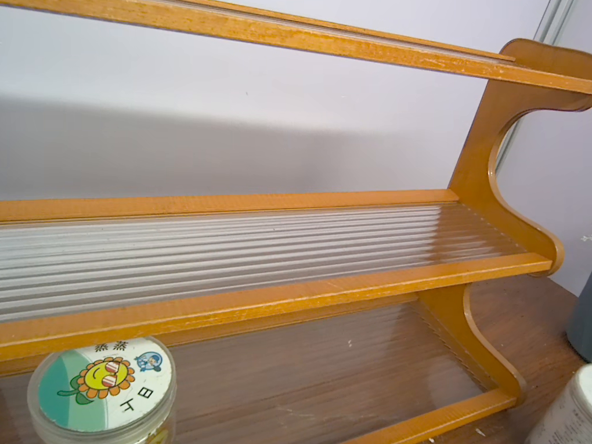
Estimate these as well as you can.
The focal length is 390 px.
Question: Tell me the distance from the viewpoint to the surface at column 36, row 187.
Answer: About 43.1 centimetres

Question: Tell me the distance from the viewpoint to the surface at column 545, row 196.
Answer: About 71.4 centimetres

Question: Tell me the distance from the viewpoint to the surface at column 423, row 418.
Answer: About 34.7 centimetres

